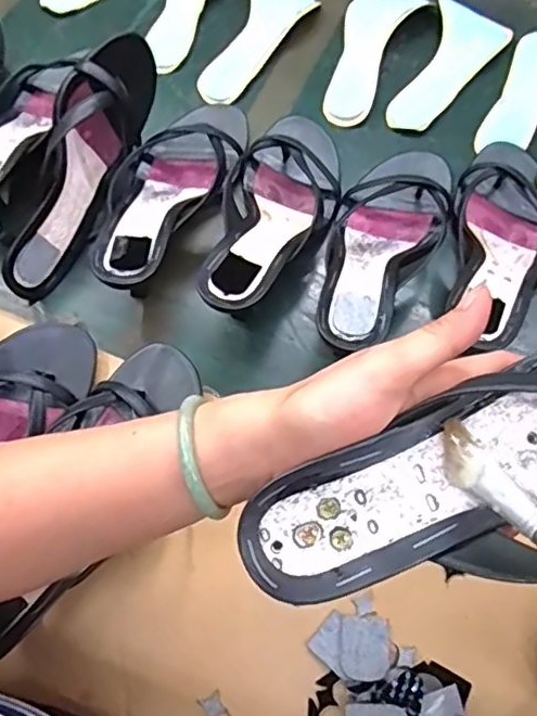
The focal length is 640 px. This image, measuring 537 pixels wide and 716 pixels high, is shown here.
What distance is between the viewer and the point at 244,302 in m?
0.486

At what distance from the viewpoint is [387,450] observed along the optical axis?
272 millimetres

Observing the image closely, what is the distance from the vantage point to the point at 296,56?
2.205 feet

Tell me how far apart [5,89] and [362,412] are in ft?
1.677

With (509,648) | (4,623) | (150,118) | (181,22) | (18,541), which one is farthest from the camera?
(181,22)

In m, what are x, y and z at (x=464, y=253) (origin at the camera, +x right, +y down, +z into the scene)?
(0.158, -0.084, 0.519)

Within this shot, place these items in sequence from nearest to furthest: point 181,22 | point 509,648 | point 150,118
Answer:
point 509,648 < point 150,118 < point 181,22

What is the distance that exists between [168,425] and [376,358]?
0.334 feet

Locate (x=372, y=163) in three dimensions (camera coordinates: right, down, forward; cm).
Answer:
(9.9, -18.5, 61.4)

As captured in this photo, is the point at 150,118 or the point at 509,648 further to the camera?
the point at 150,118

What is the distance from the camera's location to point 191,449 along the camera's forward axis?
0.286m

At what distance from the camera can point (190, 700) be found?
40.2 cm

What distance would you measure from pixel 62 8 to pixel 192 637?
662 mm

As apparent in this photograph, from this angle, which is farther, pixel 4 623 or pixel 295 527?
pixel 4 623

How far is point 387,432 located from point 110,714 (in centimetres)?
27.7

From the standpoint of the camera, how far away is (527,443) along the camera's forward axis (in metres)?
0.291

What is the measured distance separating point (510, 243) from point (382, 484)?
37.1 centimetres

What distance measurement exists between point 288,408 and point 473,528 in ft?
0.308

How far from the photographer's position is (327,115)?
63.9 cm

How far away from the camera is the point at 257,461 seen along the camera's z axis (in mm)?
281

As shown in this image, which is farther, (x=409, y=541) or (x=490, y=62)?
(x=490, y=62)

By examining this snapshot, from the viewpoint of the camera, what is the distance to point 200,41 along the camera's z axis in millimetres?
677

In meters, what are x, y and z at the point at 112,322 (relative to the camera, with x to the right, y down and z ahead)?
(-0.135, -0.030, 0.549)
